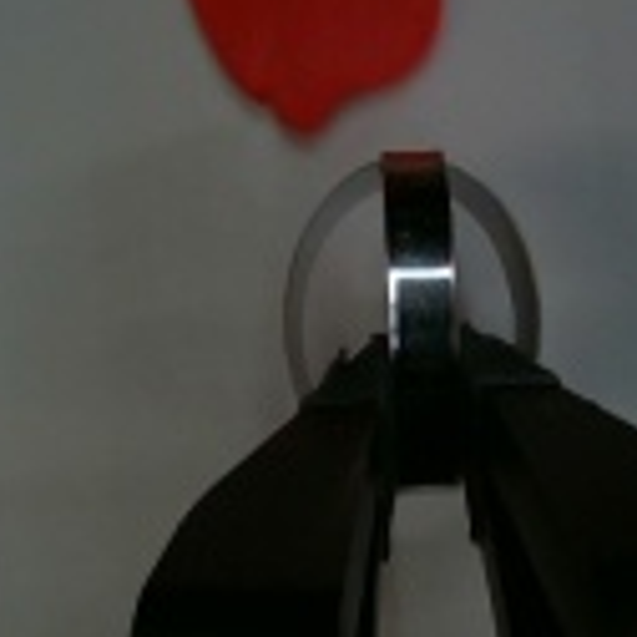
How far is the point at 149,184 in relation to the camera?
260 millimetres

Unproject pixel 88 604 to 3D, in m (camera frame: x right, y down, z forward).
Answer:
(-0.073, 0.069, 0.263)

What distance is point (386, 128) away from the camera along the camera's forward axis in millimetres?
243

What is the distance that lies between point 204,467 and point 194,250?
5.2cm

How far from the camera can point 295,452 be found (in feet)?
0.33

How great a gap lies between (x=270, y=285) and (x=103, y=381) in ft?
0.20

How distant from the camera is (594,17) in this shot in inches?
9.09

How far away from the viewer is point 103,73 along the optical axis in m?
0.26

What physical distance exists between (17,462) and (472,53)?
0.581ft

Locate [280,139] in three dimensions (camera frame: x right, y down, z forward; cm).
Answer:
(-1.2, -4.3, 25.1)

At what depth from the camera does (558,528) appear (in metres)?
0.08

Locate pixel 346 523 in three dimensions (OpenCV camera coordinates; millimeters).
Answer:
(3, 16, 85)

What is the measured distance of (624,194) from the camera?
22.9 cm

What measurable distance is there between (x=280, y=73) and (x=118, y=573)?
130mm

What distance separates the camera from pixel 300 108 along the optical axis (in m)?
0.24

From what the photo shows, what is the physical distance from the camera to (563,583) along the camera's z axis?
0.08m

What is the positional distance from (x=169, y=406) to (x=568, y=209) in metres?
0.13

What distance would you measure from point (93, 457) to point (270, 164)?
9.1cm
